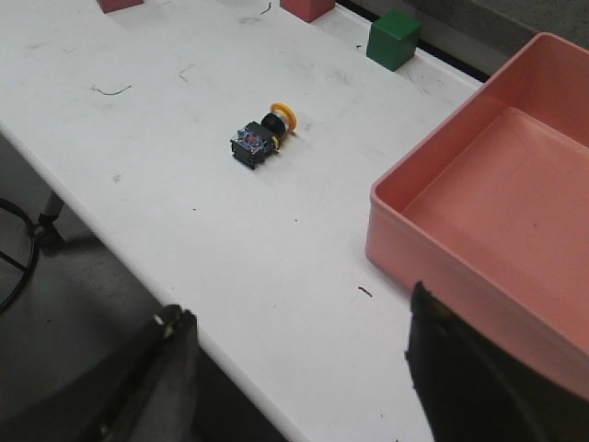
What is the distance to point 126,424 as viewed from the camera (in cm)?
7.5

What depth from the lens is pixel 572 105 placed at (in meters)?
0.514

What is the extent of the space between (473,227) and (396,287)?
109 mm

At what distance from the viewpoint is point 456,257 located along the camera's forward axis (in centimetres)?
33.6

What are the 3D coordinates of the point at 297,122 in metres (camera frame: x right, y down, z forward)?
(0.007, -0.106, 0.552)

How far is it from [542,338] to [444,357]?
28.2 cm

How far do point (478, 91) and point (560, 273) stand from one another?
19.2 cm

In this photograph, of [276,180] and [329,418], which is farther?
[276,180]

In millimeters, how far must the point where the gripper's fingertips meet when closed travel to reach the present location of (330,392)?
288

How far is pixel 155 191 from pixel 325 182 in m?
0.184

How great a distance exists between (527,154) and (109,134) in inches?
18.93

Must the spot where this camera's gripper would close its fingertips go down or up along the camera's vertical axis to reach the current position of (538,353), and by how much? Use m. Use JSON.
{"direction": "down", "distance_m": 0.074}

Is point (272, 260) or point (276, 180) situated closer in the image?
point (272, 260)

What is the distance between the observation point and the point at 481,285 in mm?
335

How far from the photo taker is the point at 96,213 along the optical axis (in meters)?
0.467

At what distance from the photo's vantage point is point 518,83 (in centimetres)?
52.2

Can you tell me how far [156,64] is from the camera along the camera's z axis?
597 mm

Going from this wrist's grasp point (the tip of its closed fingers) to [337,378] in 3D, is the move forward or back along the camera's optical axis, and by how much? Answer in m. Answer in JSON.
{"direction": "forward", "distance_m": 0.267}

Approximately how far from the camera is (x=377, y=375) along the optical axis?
0.386 meters

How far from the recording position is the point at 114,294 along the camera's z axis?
1.218 metres

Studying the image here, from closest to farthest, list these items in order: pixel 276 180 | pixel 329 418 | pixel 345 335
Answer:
pixel 329 418, pixel 345 335, pixel 276 180

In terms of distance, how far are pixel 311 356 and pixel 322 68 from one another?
38.2 cm

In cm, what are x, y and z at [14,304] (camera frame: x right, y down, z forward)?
(-72.7, 24.6, 119.7)

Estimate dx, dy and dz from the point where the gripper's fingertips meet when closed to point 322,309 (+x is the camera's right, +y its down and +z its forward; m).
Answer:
(0.025, 0.060, 0.302)

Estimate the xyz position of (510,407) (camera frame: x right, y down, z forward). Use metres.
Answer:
(0.032, 0.029, 0.067)

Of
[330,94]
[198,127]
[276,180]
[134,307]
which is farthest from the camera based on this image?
[134,307]

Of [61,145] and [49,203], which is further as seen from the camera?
[49,203]
